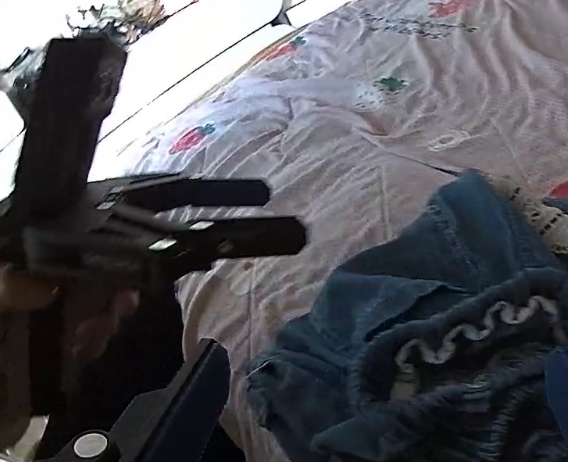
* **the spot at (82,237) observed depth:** 18.0 cm
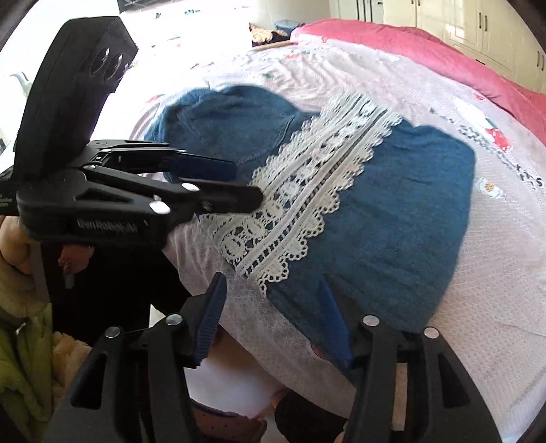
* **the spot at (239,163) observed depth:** 19.6 cm
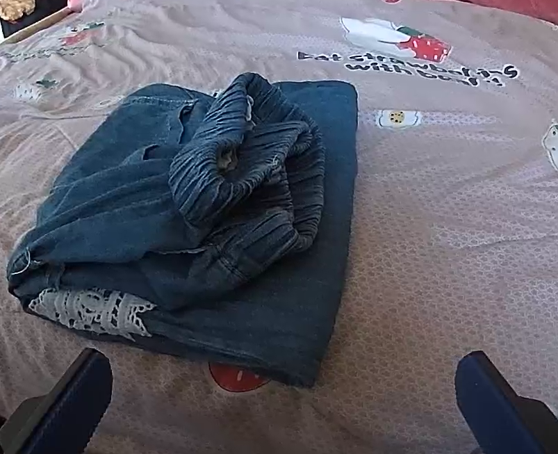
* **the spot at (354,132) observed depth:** 28.1 cm
